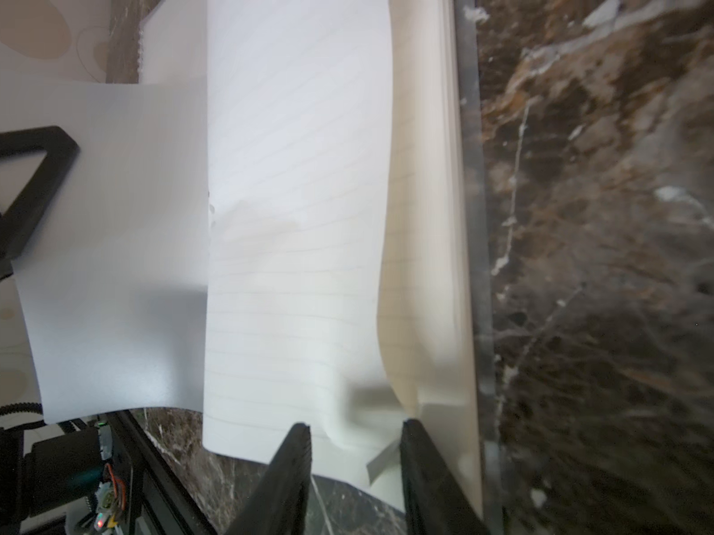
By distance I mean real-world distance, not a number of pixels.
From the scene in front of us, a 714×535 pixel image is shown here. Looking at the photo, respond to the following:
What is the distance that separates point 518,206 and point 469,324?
3.5 centimetres

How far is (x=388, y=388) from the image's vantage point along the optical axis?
10.5 cm

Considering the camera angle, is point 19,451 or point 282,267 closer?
point 282,267

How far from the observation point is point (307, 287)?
0.393 feet

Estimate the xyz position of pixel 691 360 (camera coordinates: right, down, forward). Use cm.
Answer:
(7.0, 1.8, 6.3)

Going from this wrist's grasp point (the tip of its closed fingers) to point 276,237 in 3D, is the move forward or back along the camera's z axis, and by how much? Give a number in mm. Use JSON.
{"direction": "forward", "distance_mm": 33}

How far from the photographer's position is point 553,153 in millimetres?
81

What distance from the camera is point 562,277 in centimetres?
7.8

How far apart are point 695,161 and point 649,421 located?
5.4 cm

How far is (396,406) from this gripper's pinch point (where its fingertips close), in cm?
1.6

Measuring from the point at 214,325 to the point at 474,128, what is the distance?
0.169m

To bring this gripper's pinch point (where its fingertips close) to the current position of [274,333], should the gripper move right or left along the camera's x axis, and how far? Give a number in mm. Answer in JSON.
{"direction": "left", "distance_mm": 38}

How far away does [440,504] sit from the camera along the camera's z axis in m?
0.063

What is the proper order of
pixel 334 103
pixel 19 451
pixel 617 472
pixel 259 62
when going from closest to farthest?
pixel 617 472 < pixel 334 103 < pixel 259 62 < pixel 19 451

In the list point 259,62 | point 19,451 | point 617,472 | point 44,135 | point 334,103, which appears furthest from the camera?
point 19,451

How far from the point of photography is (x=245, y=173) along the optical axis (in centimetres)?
14.2

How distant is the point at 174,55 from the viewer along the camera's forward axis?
0.264 m

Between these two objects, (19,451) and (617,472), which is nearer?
(617,472)

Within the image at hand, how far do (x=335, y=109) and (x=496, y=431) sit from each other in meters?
0.111

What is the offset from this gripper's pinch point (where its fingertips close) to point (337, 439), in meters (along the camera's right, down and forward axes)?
(-0.008, 0.014, 0.025)

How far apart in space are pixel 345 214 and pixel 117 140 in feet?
0.641

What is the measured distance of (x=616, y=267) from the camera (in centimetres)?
7.1

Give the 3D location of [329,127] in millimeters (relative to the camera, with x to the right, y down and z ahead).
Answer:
(-10, -48, 111)

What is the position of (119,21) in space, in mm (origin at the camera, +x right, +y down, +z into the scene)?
(-374, -362, 469)

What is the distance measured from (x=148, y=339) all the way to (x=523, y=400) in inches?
8.62

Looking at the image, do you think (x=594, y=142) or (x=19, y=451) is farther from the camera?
(x=19, y=451)

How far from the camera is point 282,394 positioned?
0.456 ft
